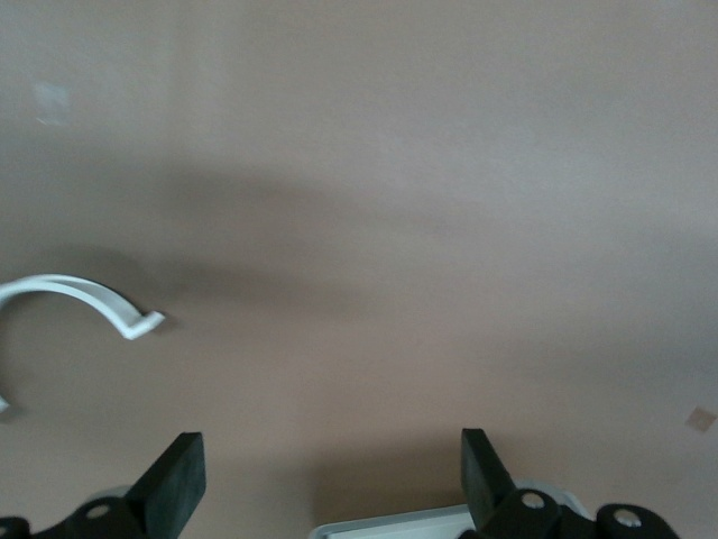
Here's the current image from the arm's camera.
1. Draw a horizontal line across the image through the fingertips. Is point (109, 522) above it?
no
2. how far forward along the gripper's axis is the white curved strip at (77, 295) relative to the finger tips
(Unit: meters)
about 0.201 m
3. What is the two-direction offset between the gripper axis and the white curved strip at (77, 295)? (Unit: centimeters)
left by 22.9 cm and up by 2.7 cm
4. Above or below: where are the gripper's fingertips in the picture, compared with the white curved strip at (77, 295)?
below
